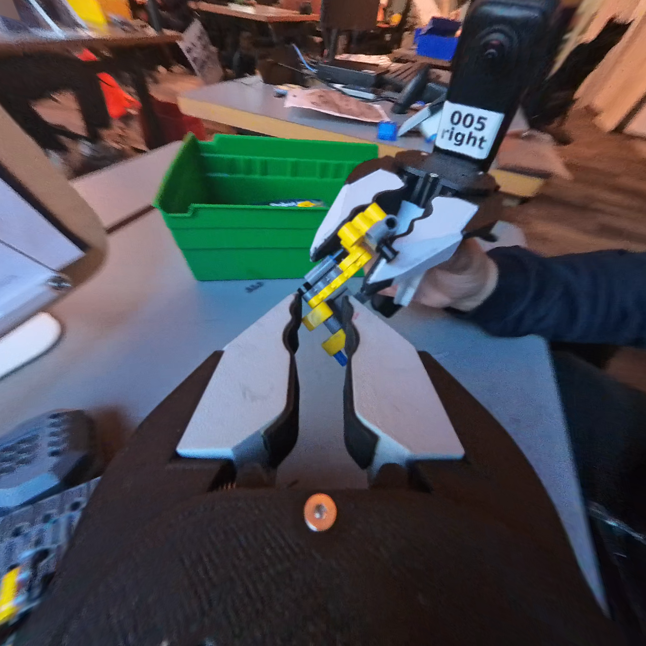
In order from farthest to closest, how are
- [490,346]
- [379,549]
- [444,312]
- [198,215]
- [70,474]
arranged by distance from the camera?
1. [444,312]
2. [490,346]
3. [198,215]
4. [70,474]
5. [379,549]

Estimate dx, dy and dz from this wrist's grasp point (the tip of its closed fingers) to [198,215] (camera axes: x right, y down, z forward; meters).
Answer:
(-0.121, -0.090, 0.111)

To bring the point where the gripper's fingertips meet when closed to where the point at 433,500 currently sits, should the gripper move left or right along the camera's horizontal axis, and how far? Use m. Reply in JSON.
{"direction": "right", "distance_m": 0.021}

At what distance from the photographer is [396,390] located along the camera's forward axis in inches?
3.12

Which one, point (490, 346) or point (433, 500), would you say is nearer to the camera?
point (433, 500)

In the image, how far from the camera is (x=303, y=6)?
2.645 meters

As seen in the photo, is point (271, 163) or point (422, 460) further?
point (271, 163)

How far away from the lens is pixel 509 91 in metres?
0.160

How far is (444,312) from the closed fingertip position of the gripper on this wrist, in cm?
24.2

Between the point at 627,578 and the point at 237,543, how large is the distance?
1.302 ft

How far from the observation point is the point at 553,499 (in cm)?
21.2

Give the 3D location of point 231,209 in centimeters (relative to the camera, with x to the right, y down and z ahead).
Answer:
(-9.0, -11.1, 26.6)

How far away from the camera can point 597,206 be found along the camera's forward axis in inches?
92.55

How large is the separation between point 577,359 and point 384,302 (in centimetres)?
34.7

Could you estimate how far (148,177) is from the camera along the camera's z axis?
501 mm

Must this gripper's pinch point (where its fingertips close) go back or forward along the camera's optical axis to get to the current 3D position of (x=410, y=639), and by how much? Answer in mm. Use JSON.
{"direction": "back", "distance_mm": 115}

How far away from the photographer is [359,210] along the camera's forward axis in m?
0.145

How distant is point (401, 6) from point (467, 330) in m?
7.247

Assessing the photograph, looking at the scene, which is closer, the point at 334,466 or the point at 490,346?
the point at 334,466

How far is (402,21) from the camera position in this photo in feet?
12.661

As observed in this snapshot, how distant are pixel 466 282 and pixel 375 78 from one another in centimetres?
85.2

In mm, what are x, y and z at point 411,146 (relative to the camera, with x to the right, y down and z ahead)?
(164, -325, 500)

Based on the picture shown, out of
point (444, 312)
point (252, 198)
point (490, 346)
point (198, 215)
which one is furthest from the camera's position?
point (252, 198)

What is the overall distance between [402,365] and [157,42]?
2262mm

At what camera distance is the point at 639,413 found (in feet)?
1.120

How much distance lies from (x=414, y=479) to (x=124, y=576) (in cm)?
5.6

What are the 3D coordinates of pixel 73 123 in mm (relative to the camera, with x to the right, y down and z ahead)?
(-2115, -1690, 2301)
